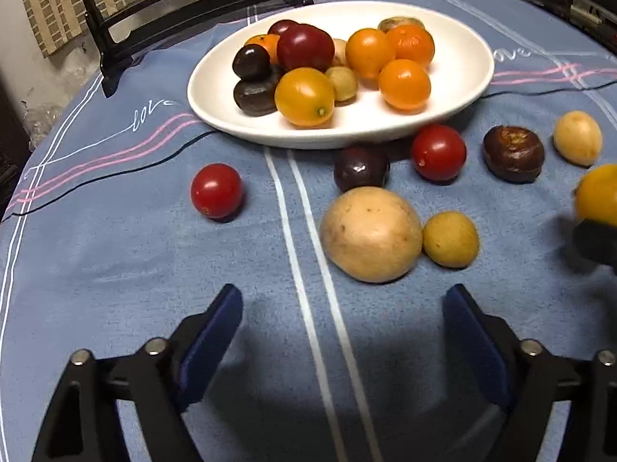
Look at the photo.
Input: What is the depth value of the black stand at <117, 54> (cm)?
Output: The black stand at <117, 54> sits about 34.0 cm away.
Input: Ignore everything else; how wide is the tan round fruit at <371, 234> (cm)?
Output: About 4.4 cm.
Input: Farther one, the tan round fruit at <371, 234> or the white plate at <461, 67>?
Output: My answer is the white plate.
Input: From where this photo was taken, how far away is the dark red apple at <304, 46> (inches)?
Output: It's about 7.0 in away.
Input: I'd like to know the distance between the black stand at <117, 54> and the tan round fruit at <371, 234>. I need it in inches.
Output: About 20.7 in, straight-line.
